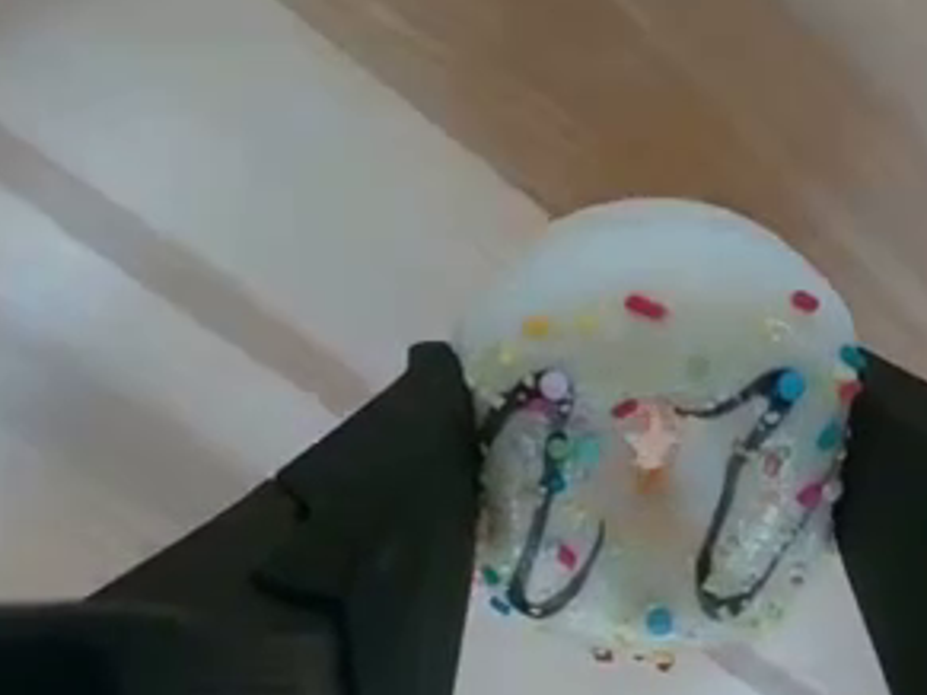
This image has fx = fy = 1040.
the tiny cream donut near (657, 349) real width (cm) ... 3.4
